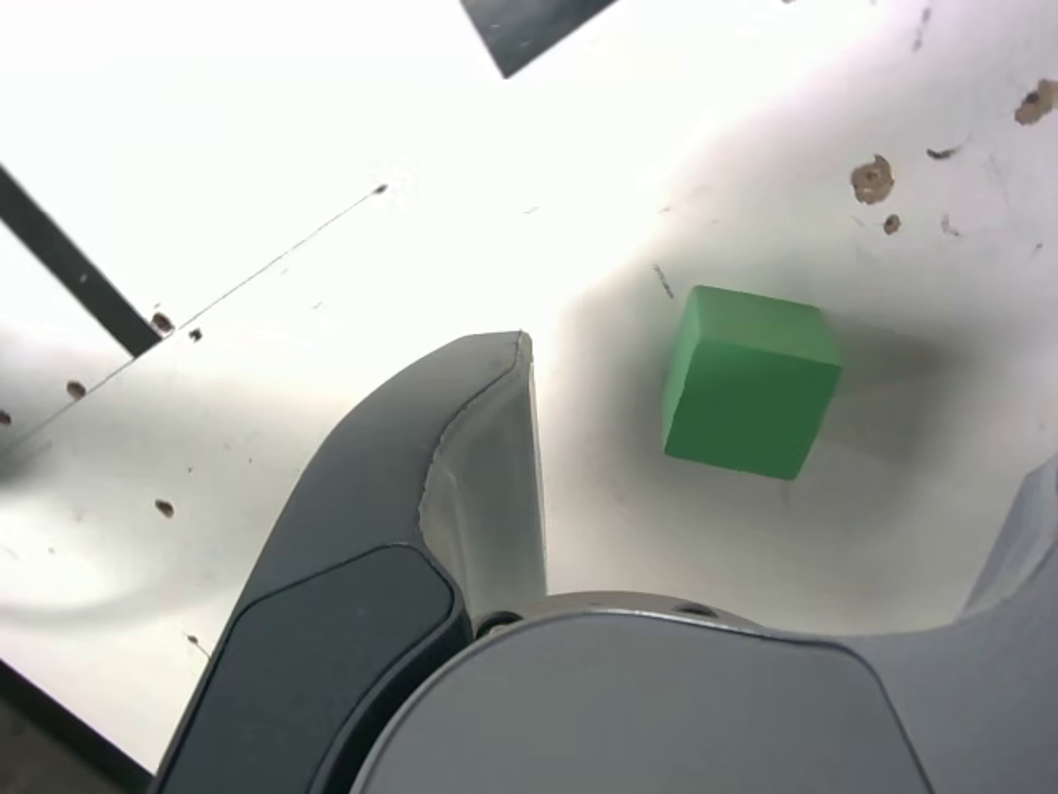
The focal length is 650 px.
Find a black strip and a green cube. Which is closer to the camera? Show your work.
Black strip: at (38, 232), depth: about 24.0 cm
Green cube: at (754, 373), depth: about 17.3 cm
Comparison: 17.3 < 24.0
Closer to the camera: green cube
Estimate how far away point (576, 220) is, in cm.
20.1
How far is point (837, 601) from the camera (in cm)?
26.1
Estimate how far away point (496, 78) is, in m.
0.184
